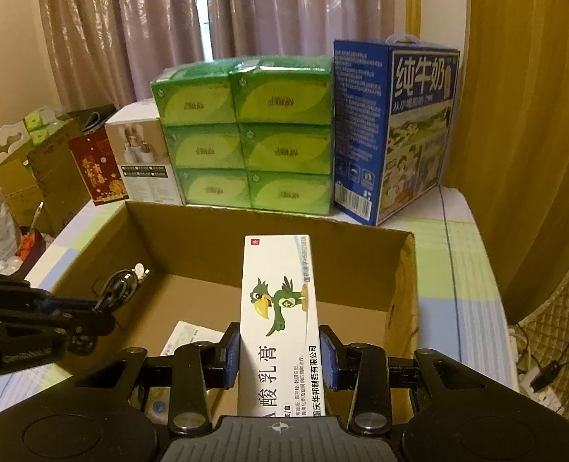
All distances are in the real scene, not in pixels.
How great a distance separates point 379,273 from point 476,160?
38.2 centimetres

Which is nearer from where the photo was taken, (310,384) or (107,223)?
(310,384)

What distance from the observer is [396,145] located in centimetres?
39.9

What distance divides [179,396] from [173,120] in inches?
17.45

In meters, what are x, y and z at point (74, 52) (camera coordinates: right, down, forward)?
(-1.140, -1.029, 1.211)

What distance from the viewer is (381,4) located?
960 mm

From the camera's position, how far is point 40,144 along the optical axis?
2.787ft

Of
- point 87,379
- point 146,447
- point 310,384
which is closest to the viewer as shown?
point 146,447

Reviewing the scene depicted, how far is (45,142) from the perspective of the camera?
87.6 cm

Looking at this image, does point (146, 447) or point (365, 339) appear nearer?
point (146, 447)

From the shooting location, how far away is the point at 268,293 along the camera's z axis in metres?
0.140

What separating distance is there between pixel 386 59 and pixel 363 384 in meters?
0.355

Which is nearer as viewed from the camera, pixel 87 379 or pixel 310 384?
pixel 87 379

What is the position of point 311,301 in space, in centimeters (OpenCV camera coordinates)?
(1.2, 3.2, 13.7)

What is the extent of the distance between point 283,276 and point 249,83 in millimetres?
314

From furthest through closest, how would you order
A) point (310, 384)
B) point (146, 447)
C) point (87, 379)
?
point (310, 384) > point (87, 379) > point (146, 447)

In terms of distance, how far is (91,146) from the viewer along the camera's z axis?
48.0cm

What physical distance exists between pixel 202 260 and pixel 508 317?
0.919m

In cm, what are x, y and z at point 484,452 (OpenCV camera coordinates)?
(3.9, 4.1, 3.8)

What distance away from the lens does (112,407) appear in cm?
5.3

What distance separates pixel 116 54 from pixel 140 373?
5.194 feet

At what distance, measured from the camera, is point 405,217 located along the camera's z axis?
487 mm

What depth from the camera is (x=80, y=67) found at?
1272mm
